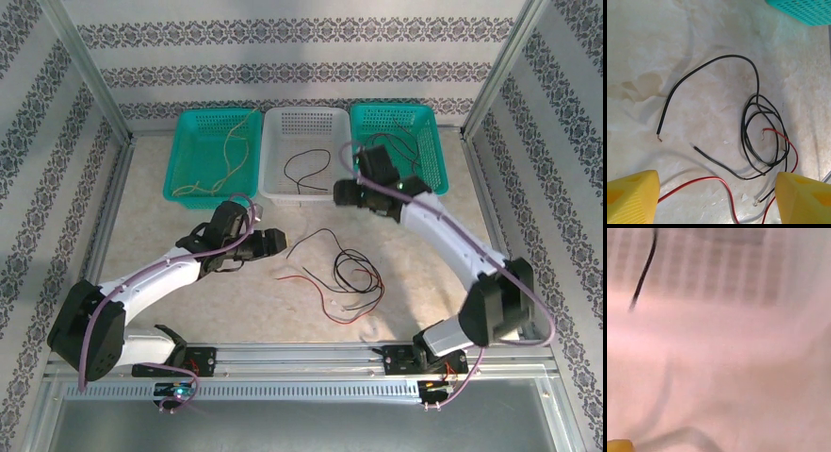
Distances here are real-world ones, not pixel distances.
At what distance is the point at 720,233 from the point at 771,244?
4.2cm

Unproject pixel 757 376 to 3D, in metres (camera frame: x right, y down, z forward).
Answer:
(0.029, 0.027, 0.283)

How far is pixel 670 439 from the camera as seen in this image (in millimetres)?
297

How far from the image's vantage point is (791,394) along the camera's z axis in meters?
0.274

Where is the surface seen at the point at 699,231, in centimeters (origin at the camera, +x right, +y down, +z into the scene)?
(-1.5, -8.7, 30.5)

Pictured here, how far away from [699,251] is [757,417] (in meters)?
0.135

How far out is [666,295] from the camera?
30.7 cm

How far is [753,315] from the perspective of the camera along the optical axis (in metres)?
0.290

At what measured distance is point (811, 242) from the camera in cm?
28.6

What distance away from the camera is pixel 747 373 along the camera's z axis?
0.938 feet

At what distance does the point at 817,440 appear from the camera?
265 mm

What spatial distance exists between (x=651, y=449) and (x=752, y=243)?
0.568 ft

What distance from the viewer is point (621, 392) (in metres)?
0.313

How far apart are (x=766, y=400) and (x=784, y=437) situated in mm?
29

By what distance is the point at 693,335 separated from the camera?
21.1cm

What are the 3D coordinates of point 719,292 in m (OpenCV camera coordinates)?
(0.001, -0.037, 0.294)

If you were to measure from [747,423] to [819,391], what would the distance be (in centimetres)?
5.7

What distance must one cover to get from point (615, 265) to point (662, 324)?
137 millimetres
